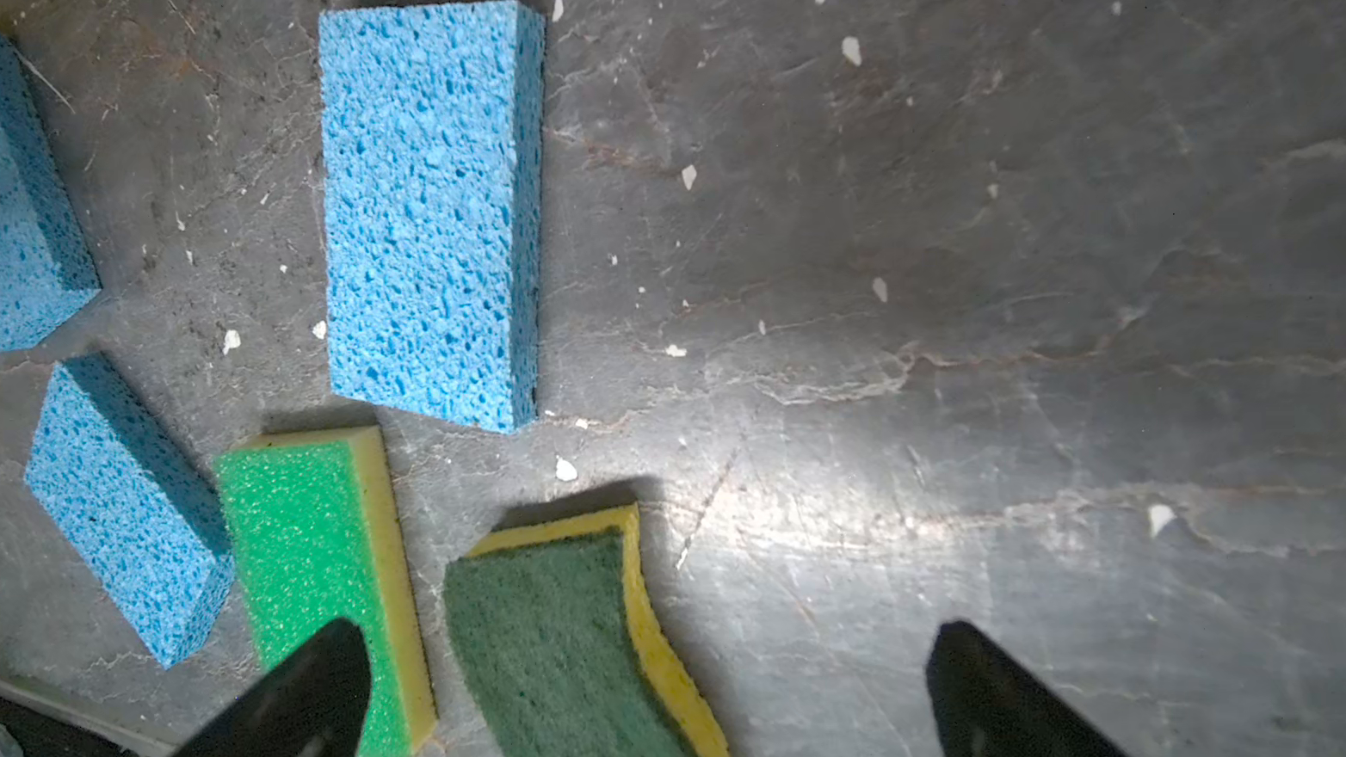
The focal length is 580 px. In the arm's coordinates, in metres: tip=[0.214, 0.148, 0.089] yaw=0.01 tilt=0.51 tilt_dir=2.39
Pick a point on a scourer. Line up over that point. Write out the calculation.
Scourer: at (432, 76)
Going straight down, the gripper lands at: (748, 464)
Error right in the image ≈ -0.094 m
Error up in the image ≈ 0.107 m
Image right, in the arm's axes = (cos(yaw), sin(yaw)) = (cos(0.01), sin(0.01)) = (1.000, 0.010)
Image up, in the arm's axes = (-sin(yaw), cos(yaw)) = (-0.010, 1.000)
Move = error right × image right + error up × image up = -0.094 × (1.000, 0.010) + 0.107 × (-0.010, 1.000) = (-0.095, 0.106) m
New position = tip + move = (0.214, 0.148) + (-0.095, 0.106) = (0.119, 0.254) m
Length of the move = √((-0.095)² + 0.106²) = 0.142 m
Lined up before the move (within 0.02 m)? 0.142 ≥ 0.02, so no
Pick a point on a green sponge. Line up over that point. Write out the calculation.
Green sponge: at (305, 492)
Going straight down, the gripper lands at: (748, 464)
Error right in the image ≈ -0.156 m
Error up in the image ≈ -0.024 m
Image right, in the arm's axes = (cos(yaw), sin(yaw)) = (cos(0.01), sin(0.01)) = (1.000, 0.010)
Image up, in the arm's axes = (-sin(yaw), cos(yaw)) = (-0.010, 1.000)
Move = error right × image right + error up × image up = -0.156 × (1.000, 0.010) + (-0.024) × (-0.010, 1.000) = (-0.156, -0.026) m
New position = tip + move = (0.214, 0.148) + (-0.156, -0.026) = (0.058, 0.122) m
Length of the move = √((-0.156)² + (-0.026)²) = 0.158 m
Lined up before the move (within 0.02 m)? 0.158 ≥ 0.02, so no
